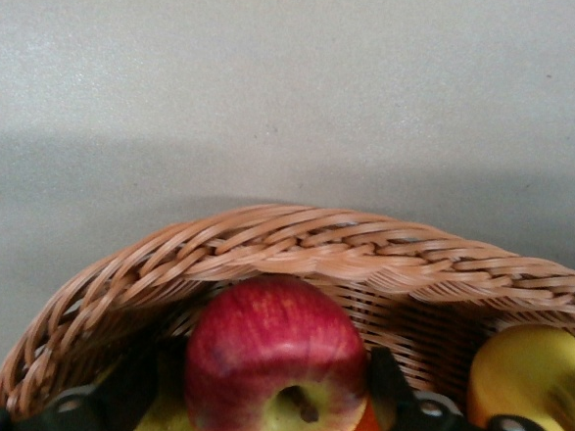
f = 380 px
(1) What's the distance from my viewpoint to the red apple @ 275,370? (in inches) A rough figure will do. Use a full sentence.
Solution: The range from the camera to the red apple @ 275,370 is 5 in.
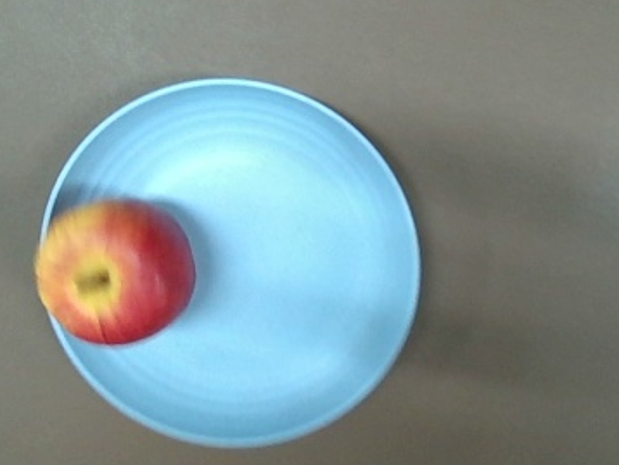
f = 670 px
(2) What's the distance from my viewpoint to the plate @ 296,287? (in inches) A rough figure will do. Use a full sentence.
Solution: The range from the camera to the plate @ 296,287 is 15 in.
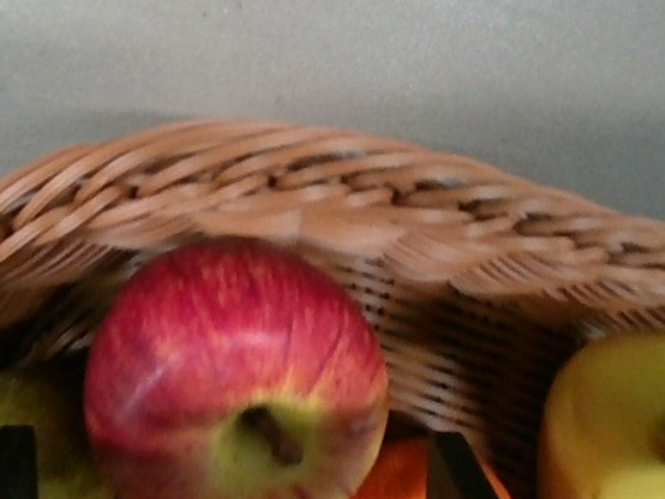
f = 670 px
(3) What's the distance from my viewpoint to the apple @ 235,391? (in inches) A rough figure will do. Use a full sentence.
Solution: The range from the camera to the apple @ 235,391 is 5 in.
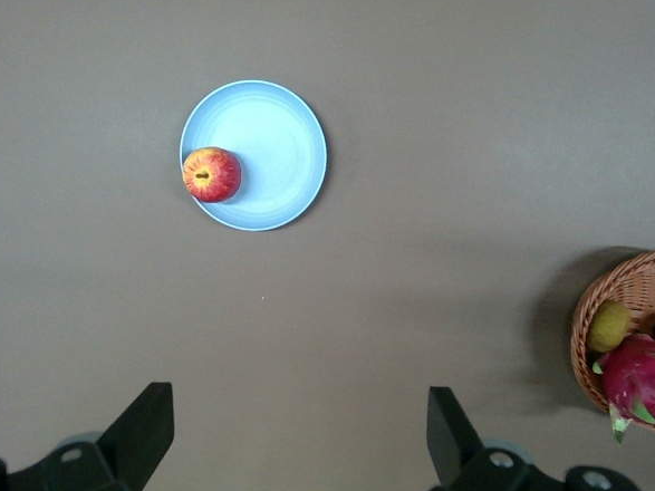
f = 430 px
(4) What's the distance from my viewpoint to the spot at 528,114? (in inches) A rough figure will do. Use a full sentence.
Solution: The range from the camera to the spot at 528,114 is 23 in.
